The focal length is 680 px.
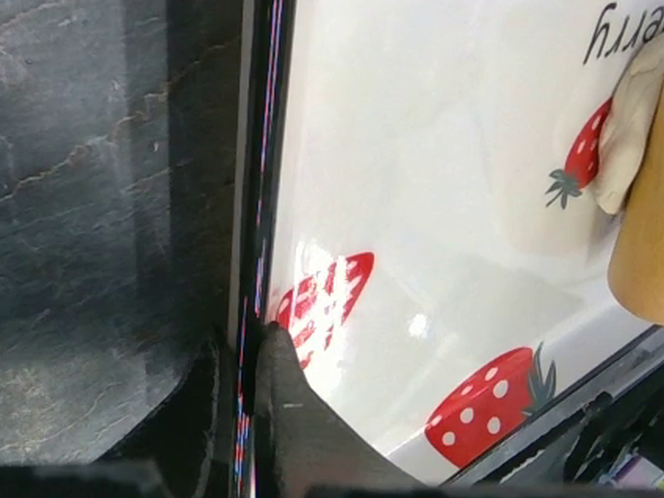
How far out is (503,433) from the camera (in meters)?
0.321

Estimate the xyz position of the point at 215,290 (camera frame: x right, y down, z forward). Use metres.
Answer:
(-0.025, 0.009, 0.141)

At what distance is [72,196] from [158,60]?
0.026 meters

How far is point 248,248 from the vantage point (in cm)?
13.1

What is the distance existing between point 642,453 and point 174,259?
1.537 feet

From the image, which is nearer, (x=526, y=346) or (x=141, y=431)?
(x=141, y=431)

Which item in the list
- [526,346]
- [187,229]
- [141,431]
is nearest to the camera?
[141,431]

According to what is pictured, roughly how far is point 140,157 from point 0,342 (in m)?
0.040

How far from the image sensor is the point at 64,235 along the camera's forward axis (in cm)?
10.9

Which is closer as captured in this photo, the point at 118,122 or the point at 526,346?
the point at 118,122

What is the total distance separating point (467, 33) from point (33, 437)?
0.124 metres

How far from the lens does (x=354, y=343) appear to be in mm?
188

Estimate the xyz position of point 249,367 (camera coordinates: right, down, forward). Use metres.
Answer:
(-0.014, 0.020, 0.116)

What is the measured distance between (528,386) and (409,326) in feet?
0.431

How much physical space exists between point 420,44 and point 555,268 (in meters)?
0.142

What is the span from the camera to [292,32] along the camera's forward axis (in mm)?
116

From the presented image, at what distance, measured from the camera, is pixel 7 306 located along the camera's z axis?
0.353 ft

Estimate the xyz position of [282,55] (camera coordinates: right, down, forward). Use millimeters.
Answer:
(-9, -33, 115)

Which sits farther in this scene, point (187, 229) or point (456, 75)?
point (456, 75)

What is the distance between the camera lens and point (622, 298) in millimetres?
265

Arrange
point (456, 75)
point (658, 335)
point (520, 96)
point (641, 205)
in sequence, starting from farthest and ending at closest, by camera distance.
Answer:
point (658, 335), point (641, 205), point (520, 96), point (456, 75)

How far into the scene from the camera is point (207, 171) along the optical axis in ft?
0.405

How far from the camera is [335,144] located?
141 mm
